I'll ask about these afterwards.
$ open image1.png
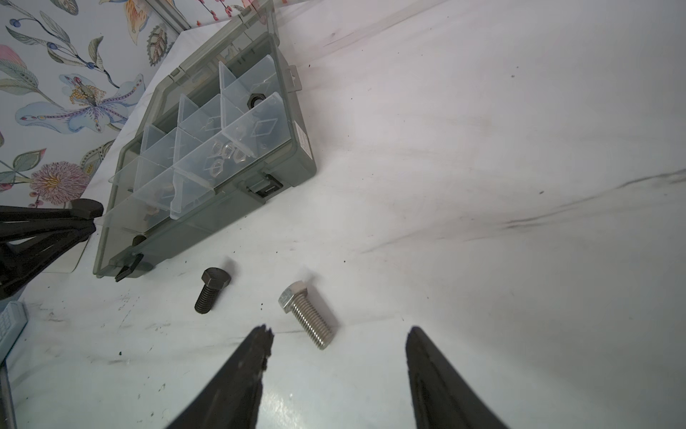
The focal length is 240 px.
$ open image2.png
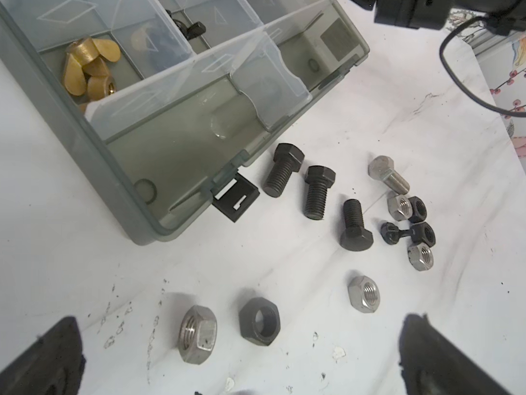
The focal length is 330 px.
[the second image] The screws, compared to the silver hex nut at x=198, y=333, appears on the right side in the image.
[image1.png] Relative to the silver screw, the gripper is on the right.
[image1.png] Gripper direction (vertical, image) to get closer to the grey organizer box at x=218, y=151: up.
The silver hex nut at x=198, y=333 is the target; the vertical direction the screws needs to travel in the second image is down.
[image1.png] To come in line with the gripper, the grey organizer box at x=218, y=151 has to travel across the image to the right.
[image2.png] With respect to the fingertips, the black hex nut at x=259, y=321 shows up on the right side of the frame.
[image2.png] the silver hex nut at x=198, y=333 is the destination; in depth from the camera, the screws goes closer
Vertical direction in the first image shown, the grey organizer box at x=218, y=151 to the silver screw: down.
